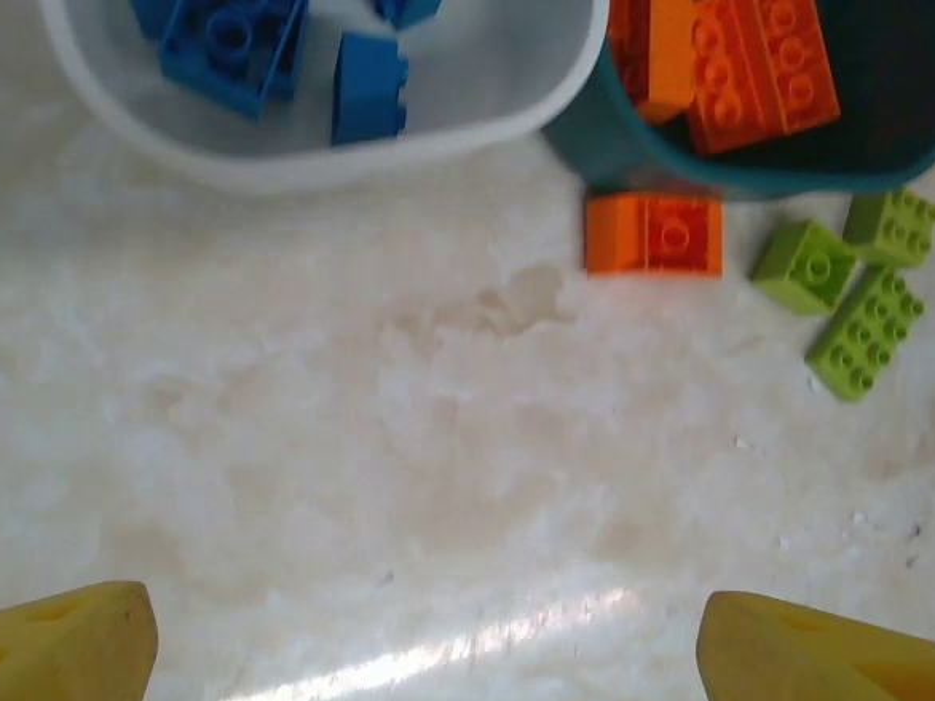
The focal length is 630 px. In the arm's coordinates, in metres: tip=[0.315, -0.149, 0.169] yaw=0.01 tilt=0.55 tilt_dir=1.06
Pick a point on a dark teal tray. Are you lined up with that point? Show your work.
Dark teal tray: at (674, 158)
Where the gripper would land: (307, 483)
Gap right in the image: about 0.111 m
Gap up in the image: about 0.113 m
Image right, in the arm's axes = (cos(yaw), sin(yaw)) = (cos(0.01), sin(0.01)) = (1.000, 0.010)
Image up, in the arm's axes = (-sin(yaw), cos(yaw)) = (-0.010, 1.000)
Move = gap right * image right + gap up * image up = 0.111 * (1.000, 0.010) + 0.113 * (-0.010, 1.000) = (0.110, 0.114) m
Goal = tip + move = (0.315, -0.149) + (0.110, 0.114) = (0.425, -0.035) m
Length of the move = sqrt(0.110^2 + 0.114^2) = 0.158 m
Lined up (within 0.02 m)? 0.158 >= 0.02, so no
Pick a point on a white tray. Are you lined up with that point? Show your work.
White tray: at (402, 152)
Where the gripper would land: (307, 483)
Gap right in the image: about 0.018 m
Gap up in the image: about 0.104 m
Image right, in the arm's axes = (cos(yaw), sin(yaw)) = (cos(0.01), sin(0.01)) = (1.000, 0.010)
Image up, in the arm's axes = (-sin(yaw), cos(yaw)) = (-0.010, 1.000)
Move = gap right * image right + gap up * image up = 0.018 * (1.000, 0.010) + 0.104 * (-0.010, 1.000) = (0.017, 0.104) m
Goal = tip + move = (0.315, -0.149) + (0.017, 0.104) = (0.332, -0.045) m
Length of the move = sqrt(0.017^2 + 0.104^2) = 0.105 m
Lined up (within 0.02 m)? 0.105 >= 0.02, so no
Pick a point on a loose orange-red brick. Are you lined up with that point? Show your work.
Loose orange-red brick: at (653, 235)
Where the gripper would land: (307, 483)
Gap right in the image: about 0.138 m
Gap up in the image: about 0.102 m
Image right, in the arm's axes = (cos(yaw), sin(yaw)) = (cos(0.01), sin(0.01)) = (1.000, 0.010)
Image up, in the arm's axes = (-sin(yaw), cos(yaw)) = (-0.010, 1.000)
Move = gap right * image right + gap up * image up = 0.138 * (1.000, 0.010) + 0.102 * (-0.010, 1.000) = (0.137, 0.103) m
Goal = tip + move = (0.315, -0.149) + (0.137, 0.103) = (0.452, -0.046) m
Length of the move = sqrt(0.137^2 + 0.103^2) = 0.171 m
Lined up (within 0.02 m)? 0.171 >= 0.02, so no
